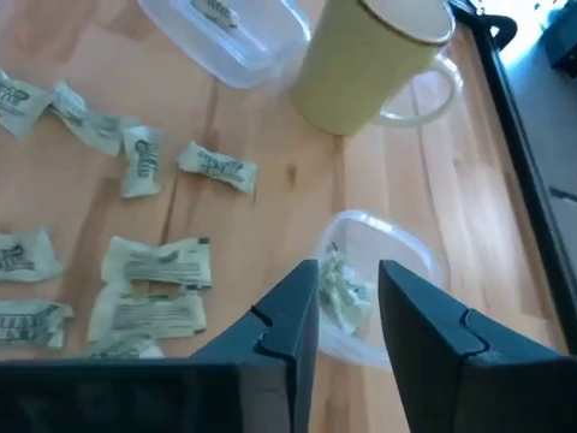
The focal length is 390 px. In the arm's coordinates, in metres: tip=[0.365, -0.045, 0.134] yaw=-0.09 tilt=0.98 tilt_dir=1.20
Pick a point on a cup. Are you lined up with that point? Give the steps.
Cup: at (372, 60)
Spot straight below the gripper: (240, 372)
Error right in the picture ≈ 0.054 m
Error up in the picture ≈ 0.202 m
Picture right, in the arm's axes = (cos(yaw), sin(yaw)) = (cos(-0.09), sin(-0.09)) = (0.996, -0.090)
Picture up, in the arm's axes = (-sin(yaw), cos(yaw)) = (0.090, 0.996)
Move = error right · picture right + error up · picture up = 0.054 · (0.996, -0.090) + 0.202 · (0.090, 0.996) = (0.072, 0.196) m
Target = tip + move = (0.365, -0.045) + (0.072, 0.196) = (0.437, 0.151) m
Length of the move = √(0.072² + 0.196²) = 0.209 m
Lined up (within 0.02 m)? 0.209 ≥ 0.02, so no
